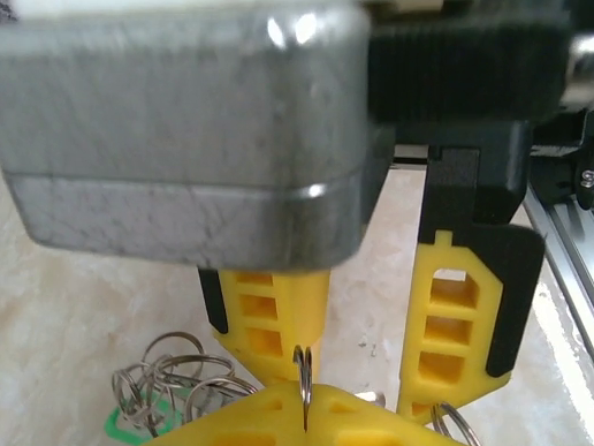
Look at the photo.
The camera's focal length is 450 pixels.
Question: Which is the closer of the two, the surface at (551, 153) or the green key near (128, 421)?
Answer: surface at (551, 153)

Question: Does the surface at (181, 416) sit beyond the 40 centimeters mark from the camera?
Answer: No.

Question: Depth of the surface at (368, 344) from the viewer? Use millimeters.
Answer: 328

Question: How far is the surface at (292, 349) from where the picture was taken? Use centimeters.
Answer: 12.3

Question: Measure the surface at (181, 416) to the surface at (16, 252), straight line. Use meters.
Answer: 0.281

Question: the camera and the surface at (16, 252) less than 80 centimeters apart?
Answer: Yes.

